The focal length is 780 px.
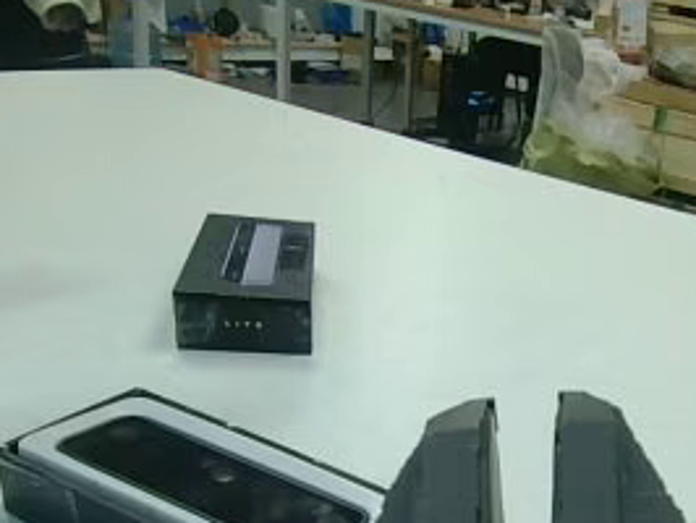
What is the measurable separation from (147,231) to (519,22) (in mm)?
3219

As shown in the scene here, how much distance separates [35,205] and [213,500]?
346 millimetres

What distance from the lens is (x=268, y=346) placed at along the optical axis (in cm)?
34.8

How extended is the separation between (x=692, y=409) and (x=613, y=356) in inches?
2.16

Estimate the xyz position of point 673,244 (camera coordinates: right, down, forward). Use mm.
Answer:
(235, -18, 554)

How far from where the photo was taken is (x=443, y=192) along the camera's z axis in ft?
2.084

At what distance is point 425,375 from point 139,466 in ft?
0.465

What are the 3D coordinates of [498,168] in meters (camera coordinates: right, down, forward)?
(0.134, -0.084, 0.724)

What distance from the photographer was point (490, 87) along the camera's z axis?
404.3cm

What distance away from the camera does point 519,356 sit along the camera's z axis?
35.8 centimetres

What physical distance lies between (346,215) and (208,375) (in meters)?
0.244

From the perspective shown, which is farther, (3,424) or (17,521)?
(3,424)

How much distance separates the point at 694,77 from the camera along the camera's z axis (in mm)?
2765

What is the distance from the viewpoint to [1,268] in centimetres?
41.8

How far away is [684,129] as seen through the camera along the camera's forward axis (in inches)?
99.21

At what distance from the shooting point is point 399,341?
367 mm

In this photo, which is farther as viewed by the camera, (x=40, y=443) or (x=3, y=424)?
(x=3, y=424)

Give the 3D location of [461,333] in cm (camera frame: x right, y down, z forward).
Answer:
(5.4, 3.3, 38.2)

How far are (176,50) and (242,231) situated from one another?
13.793ft

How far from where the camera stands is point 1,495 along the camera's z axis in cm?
24.5
